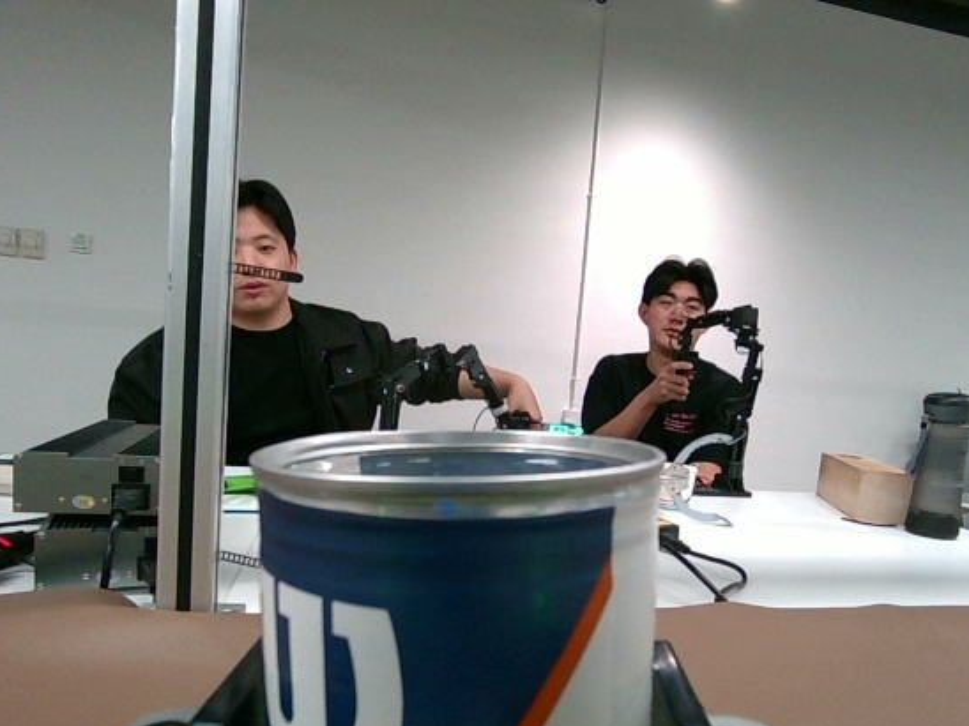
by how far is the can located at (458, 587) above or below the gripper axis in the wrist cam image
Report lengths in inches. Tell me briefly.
1.8 in up.

